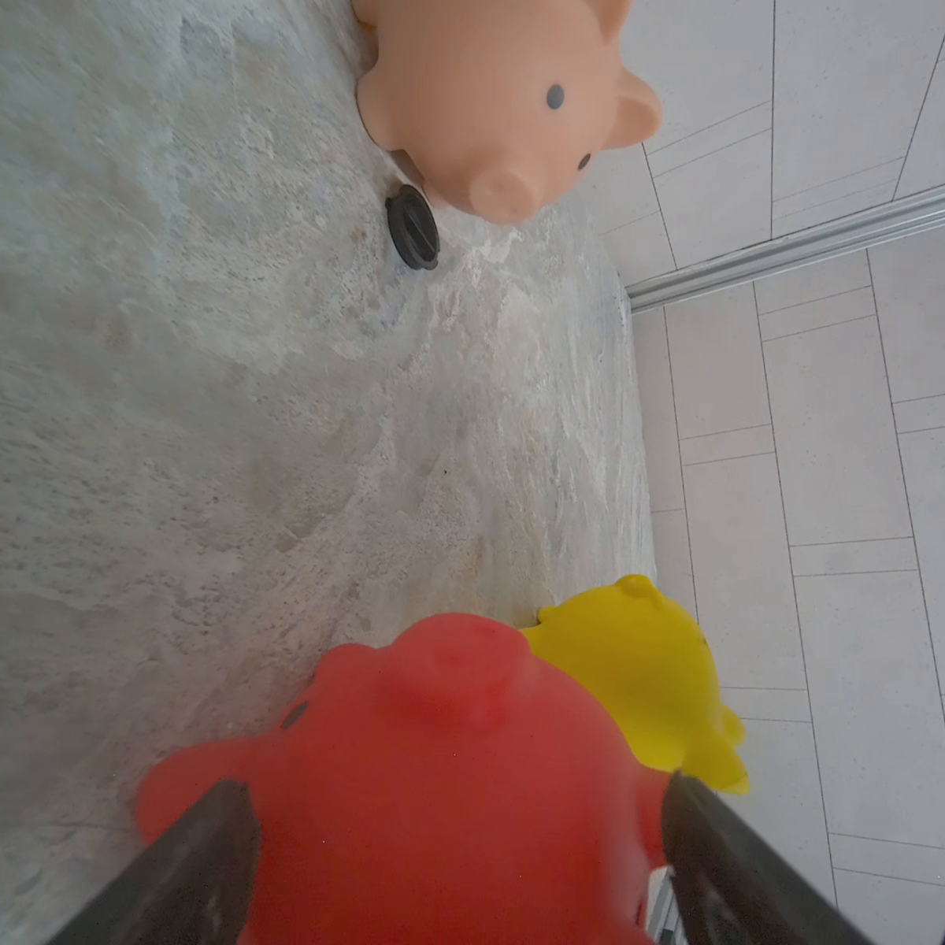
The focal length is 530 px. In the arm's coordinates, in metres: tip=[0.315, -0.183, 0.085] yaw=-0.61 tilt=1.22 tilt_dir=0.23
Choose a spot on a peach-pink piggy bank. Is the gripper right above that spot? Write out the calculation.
Peach-pink piggy bank: at (498, 90)
Where the gripper would land: (198, 765)
Offset right in the picture ≈ 0.038 m
Offset up in the picture ≈ 0.212 m
Picture right, in the arm's axes = (cos(yaw), sin(yaw)) = (cos(-0.61), sin(-0.61)) = (0.820, -0.573)
Picture up, in the arm's axes = (-sin(yaw), cos(yaw)) = (0.573, 0.820)
Move = offset right × picture right + offset up × picture up = 0.038 × (0.820, -0.573) + 0.212 × (0.573, 0.820) = (0.153, 0.152) m
New position = tip + move = (0.315, -0.183) + (0.153, 0.152) = (0.468, -0.031) m
Distance to move = √(0.153² + 0.152²) = 0.216 m
Lined up (within 0.02 m)? 0.216 ≥ 0.02, so no
